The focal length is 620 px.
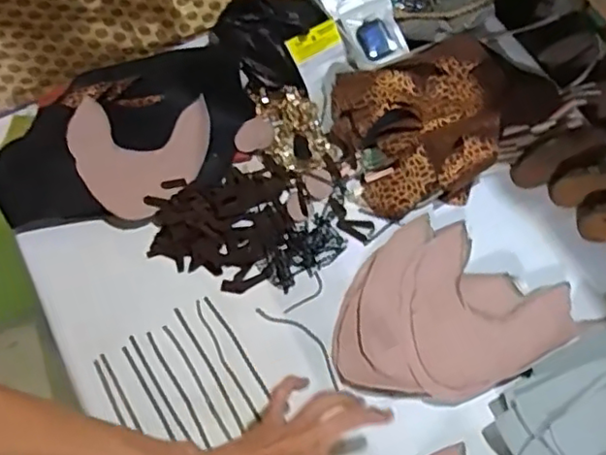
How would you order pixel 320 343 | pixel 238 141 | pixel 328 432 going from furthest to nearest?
pixel 238 141 → pixel 320 343 → pixel 328 432

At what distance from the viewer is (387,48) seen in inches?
32.08

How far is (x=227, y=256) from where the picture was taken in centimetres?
72.6

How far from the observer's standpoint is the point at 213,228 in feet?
2.38

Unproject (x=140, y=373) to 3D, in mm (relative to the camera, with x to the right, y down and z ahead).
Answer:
(-173, 156, 683)

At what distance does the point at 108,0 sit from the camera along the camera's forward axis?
2.871 feet

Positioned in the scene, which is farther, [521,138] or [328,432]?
[521,138]

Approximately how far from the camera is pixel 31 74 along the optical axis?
923mm

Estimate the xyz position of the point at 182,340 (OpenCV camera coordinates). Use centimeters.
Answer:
(-12.9, 12.2, 68.9)

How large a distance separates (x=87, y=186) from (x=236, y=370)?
0.28 metres

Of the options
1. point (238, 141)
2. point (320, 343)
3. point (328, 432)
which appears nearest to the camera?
point (328, 432)

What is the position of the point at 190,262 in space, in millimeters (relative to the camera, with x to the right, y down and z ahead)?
(-127, 39, 721)

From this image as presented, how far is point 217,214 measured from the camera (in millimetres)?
732

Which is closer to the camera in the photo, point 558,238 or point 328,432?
point 328,432

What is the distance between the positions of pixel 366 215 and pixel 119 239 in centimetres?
29.5

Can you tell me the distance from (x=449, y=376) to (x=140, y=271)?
365mm

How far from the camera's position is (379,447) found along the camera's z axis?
0.63 meters

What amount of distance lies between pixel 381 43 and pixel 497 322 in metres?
0.40

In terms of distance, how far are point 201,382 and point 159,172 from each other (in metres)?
0.25

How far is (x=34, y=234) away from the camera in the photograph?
29.76 inches

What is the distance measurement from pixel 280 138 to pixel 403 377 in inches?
12.78

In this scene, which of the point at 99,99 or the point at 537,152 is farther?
the point at 99,99

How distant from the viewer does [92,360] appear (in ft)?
2.23
